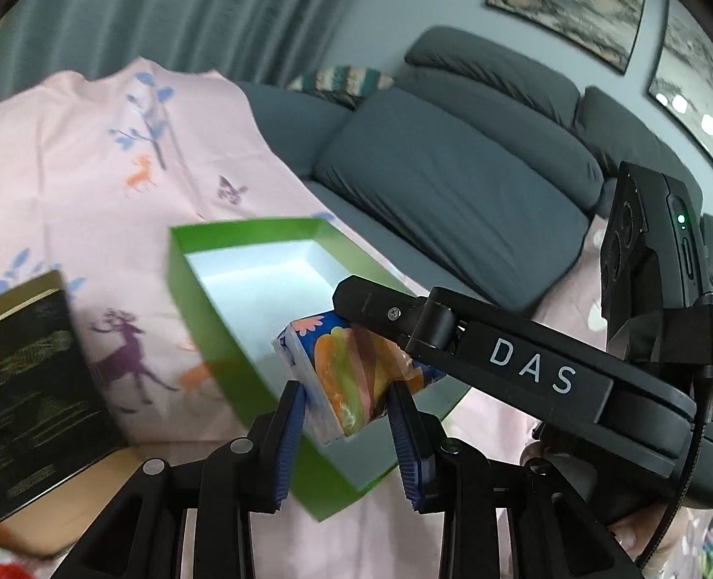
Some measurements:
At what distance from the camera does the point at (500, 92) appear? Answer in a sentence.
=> Relative to the camera, the point at (500, 92) sits at a depth of 66.1 centimetres.
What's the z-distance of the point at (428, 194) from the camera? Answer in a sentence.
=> The camera is separated from the point at (428, 194) by 62.4 centimetres.
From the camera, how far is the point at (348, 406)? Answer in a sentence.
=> In this image, the depth of the point at (348, 406) is roughly 10.4 centimetres.
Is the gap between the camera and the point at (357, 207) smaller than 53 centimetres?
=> No
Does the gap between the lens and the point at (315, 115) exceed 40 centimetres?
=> Yes
